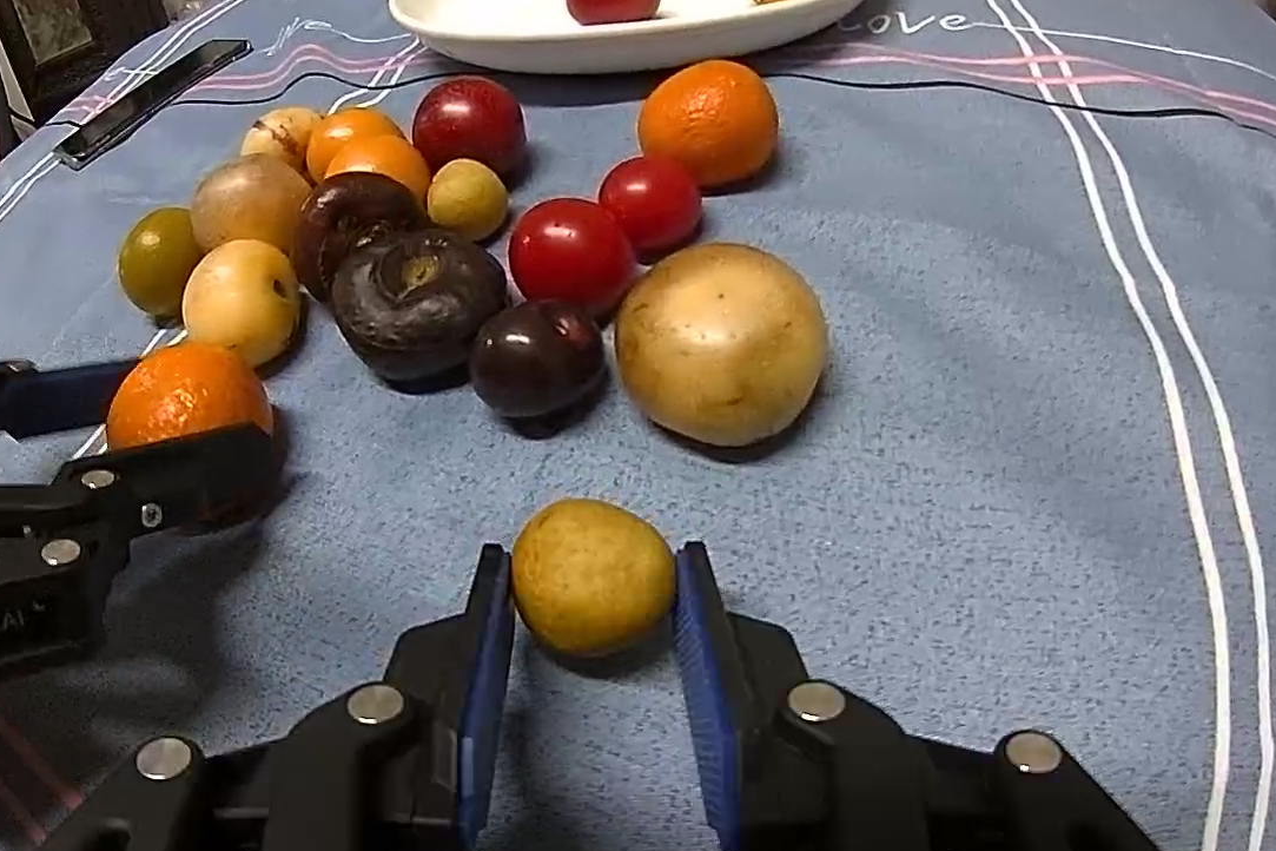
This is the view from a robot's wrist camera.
### Which word wrongly describes where the tangerine @ column 709, row 116 is relative to the small yellow fruit @ column 467, row 200, right or left?
left

### Pulled directly away from the camera, would the red fruit @ column 572, row 249 lead the way ahead of the small tan round fruit @ column 592, row 573?
yes

